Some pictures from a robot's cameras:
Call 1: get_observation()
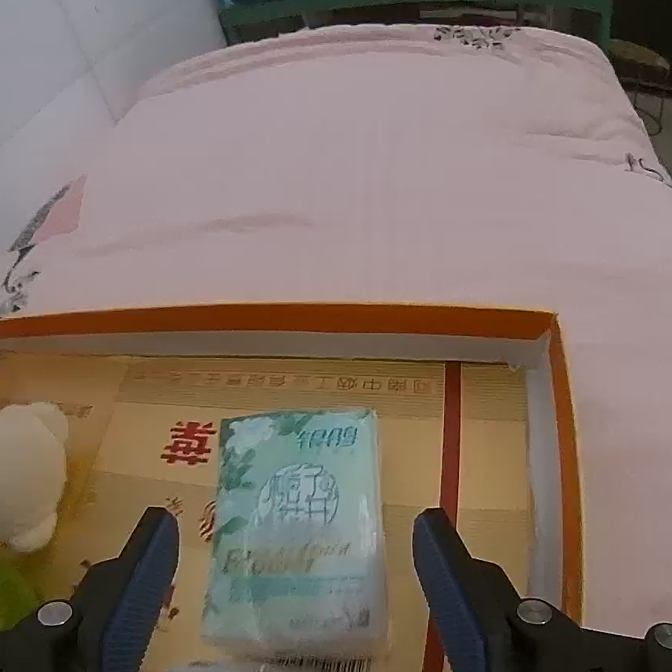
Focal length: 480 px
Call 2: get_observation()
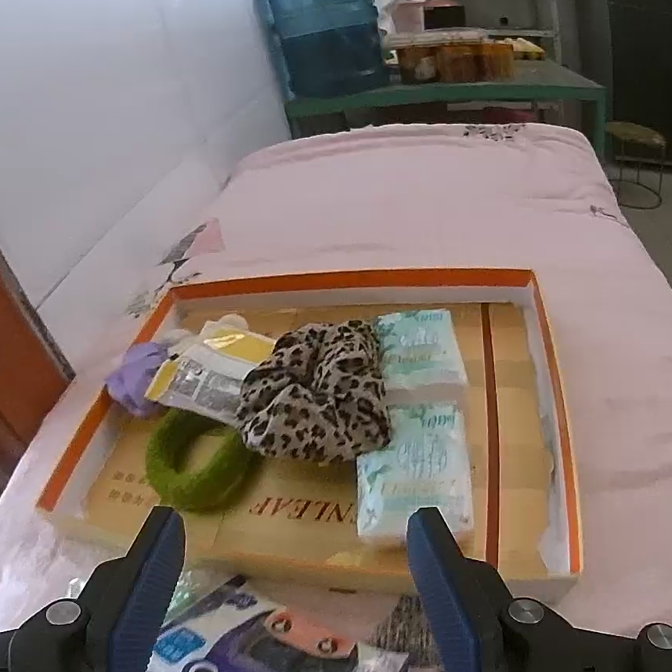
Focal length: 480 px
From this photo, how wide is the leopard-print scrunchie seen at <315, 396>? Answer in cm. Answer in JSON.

{"estimate_cm": 7.8}

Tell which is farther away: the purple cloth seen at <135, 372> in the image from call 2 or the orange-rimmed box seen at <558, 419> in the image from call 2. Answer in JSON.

{"estimate": "purple cloth"}

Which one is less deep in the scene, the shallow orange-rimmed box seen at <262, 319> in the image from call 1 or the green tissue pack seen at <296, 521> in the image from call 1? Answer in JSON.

{"estimate": "green tissue pack"}

